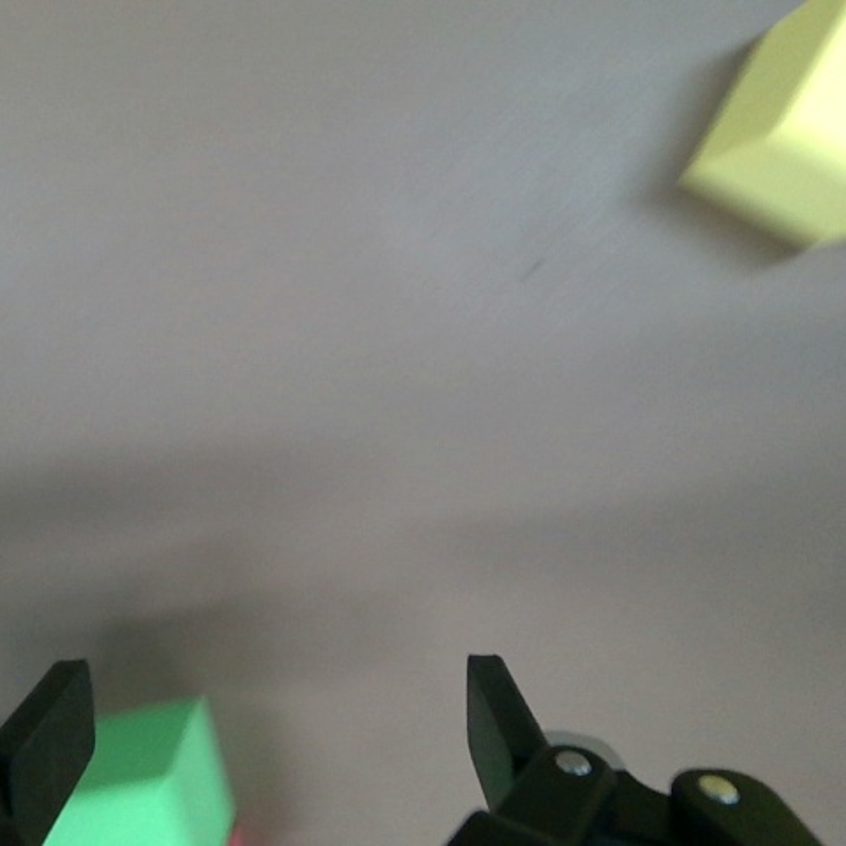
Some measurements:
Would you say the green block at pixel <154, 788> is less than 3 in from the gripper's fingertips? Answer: nope
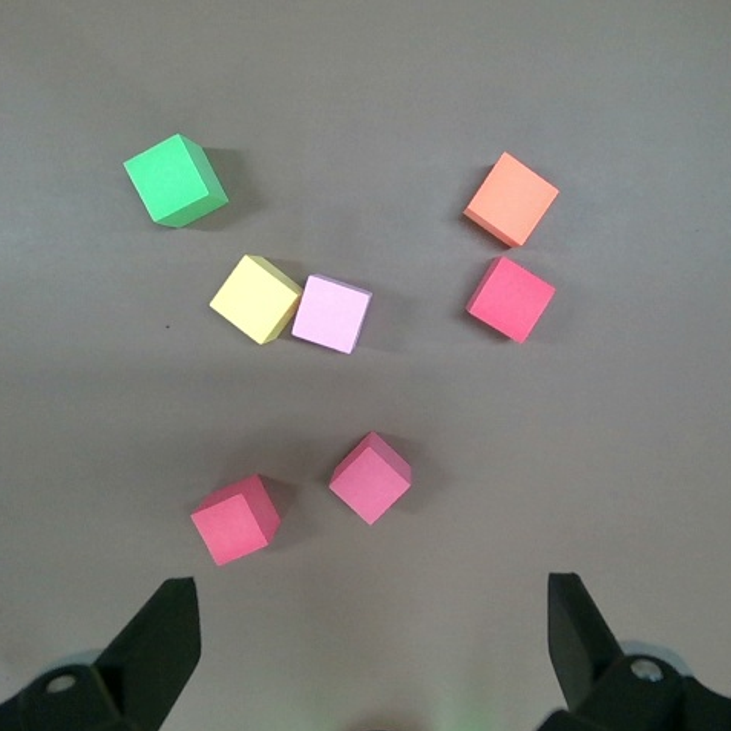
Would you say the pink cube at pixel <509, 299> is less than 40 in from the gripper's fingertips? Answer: yep
